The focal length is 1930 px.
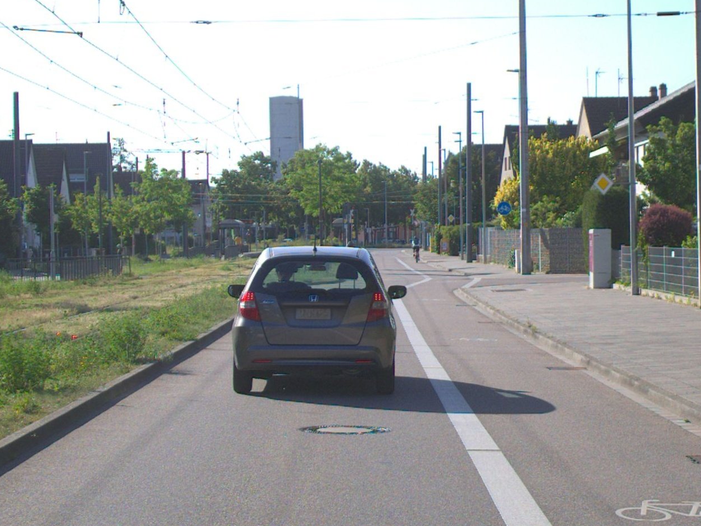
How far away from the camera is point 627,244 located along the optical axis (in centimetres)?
5353

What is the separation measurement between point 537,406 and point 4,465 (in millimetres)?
7256

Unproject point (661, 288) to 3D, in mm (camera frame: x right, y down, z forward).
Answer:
(7780, 629, 47968)

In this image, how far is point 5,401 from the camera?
51.6ft

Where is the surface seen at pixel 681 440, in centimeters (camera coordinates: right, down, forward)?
(266, 142, 1543)

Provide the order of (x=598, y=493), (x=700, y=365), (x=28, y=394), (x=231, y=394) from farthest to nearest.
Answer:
(x=700, y=365)
(x=231, y=394)
(x=28, y=394)
(x=598, y=493)

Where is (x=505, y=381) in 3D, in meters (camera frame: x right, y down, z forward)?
(1.80, 1.36, 22.29)

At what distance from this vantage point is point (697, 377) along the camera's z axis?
21015 mm

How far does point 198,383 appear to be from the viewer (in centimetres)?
2139

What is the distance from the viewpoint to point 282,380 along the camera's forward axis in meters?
19.3

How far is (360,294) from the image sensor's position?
20.0 meters

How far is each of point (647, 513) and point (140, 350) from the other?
12.9 meters

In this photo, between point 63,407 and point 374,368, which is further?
point 374,368

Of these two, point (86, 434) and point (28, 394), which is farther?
point (28, 394)

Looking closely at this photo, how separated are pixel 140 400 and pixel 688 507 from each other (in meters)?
8.38

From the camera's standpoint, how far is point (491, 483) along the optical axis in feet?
41.1

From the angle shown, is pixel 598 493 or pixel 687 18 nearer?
pixel 598 493

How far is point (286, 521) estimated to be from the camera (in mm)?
10742

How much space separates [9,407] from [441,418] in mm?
3797

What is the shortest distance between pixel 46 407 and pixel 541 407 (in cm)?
498

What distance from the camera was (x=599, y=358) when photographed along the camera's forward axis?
2545cm

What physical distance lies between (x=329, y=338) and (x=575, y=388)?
3.72 metres

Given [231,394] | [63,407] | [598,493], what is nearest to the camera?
[598,493]
